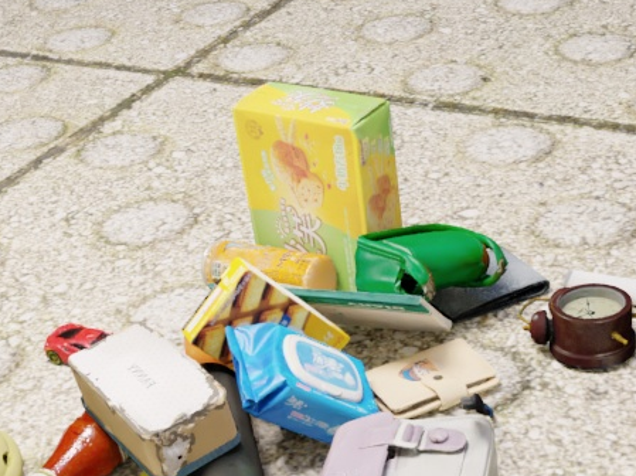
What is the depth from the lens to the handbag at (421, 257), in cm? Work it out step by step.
Opposite edges: (354, 262), (506, 262)
Actual span across the view ≈ 15.1 cm
Span in pixels = 506 − 354 = 152 px
Focal length ≈ 1300 px
Depth = focal length × actual span ÷ span in pixels = 1300 × 15.1 ÷ 152 = 129.1 cm
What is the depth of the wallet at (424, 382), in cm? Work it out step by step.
Opposite edges: (378, 401), (487, 361)
Actual span across the view ≈ 11.0 cm
Span in pixels = √((487 − 378)² + (401 − 361)²) = 116 px
Depth = focal length × actual span ÷ span in pixels = 1300 × 11.0 ÷ 116 = 123.3 cm
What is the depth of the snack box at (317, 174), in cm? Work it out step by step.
Opposite edges: (340, 91), (340, 290)
Actual span across the view ≈ 20.9 cm
Span in pixels = 290 − 91 = 199 px
Depth = focal length × actual span ÷ span in pixels = 1300 × 20.9 ÷ 199 = 136.5 cm
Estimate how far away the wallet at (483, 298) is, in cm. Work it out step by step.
Opposite edges: (446, 317), (532, 268)
Actual span across the view ≈ 10.5 cm
Span in pixels = √((532 − 446)² + (317 − 268)²) = 99 px
Depth = focal length × actual span ÷ span in pixels = 1300 × 10.5 ÷ 99 = 137.9 cm
